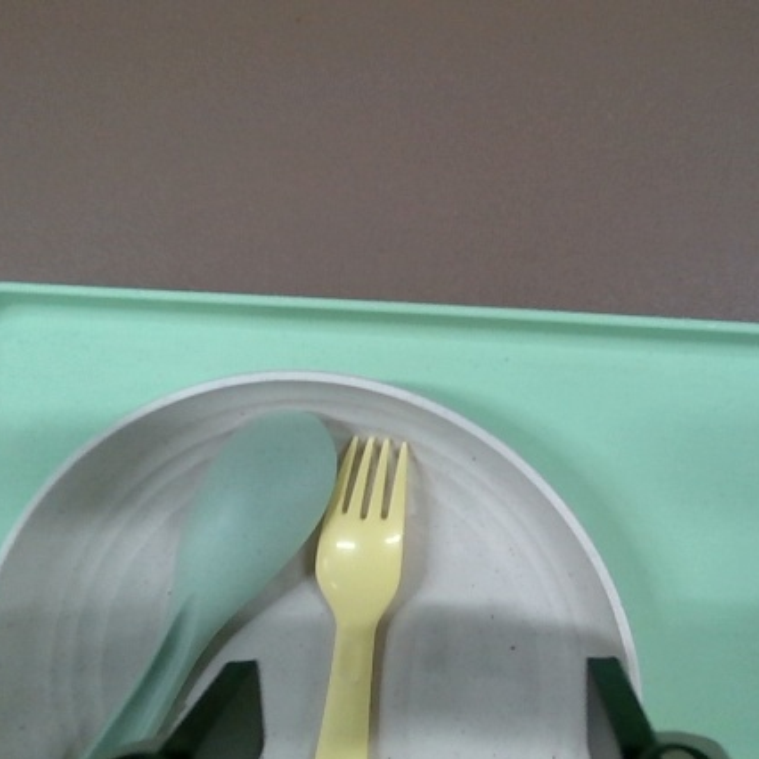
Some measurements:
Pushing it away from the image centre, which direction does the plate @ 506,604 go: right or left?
right

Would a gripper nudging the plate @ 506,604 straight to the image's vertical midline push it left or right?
left

